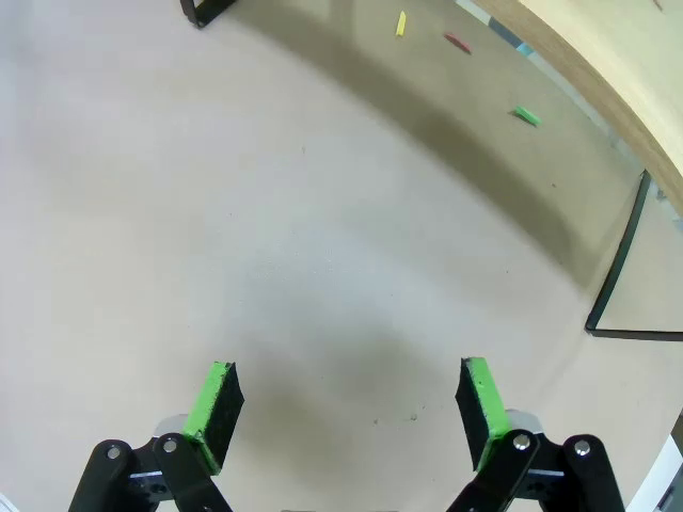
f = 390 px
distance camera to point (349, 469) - 23.5 centimeters
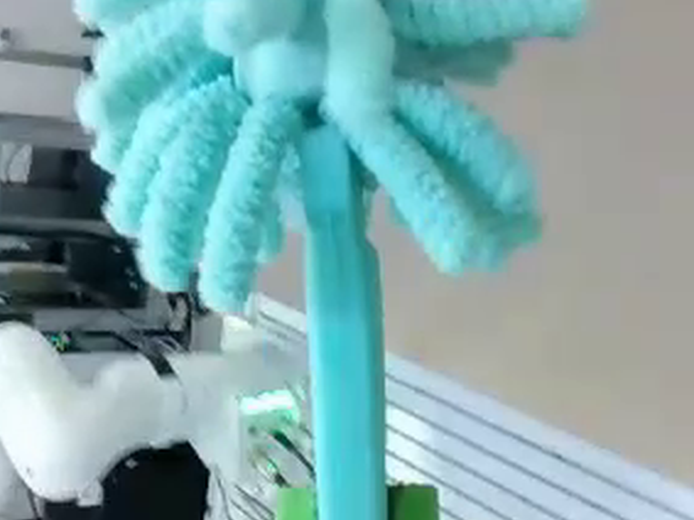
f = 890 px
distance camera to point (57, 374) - 99.1 centimeters
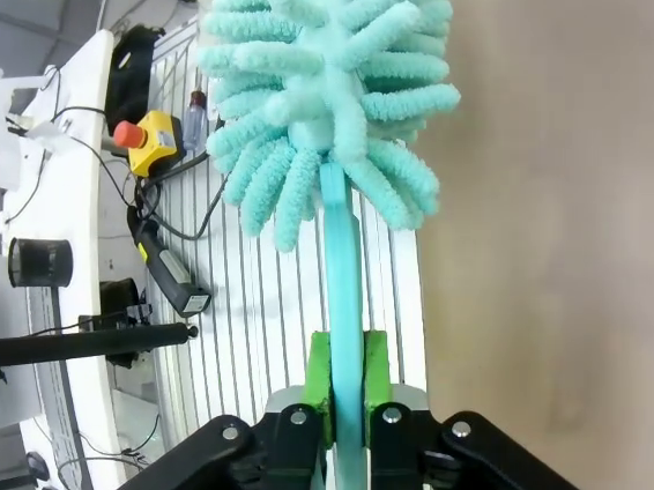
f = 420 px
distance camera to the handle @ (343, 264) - 11.5 centimeters
